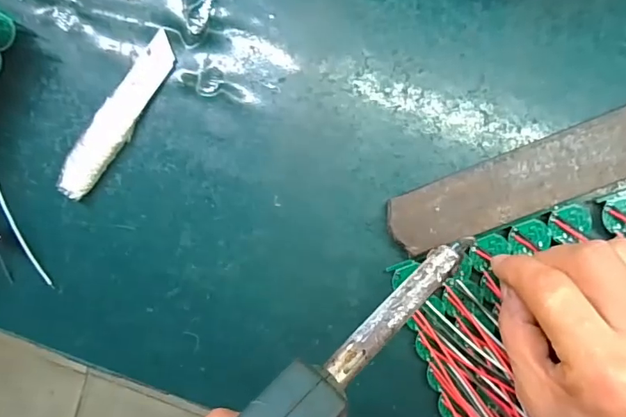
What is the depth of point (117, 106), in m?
0.27
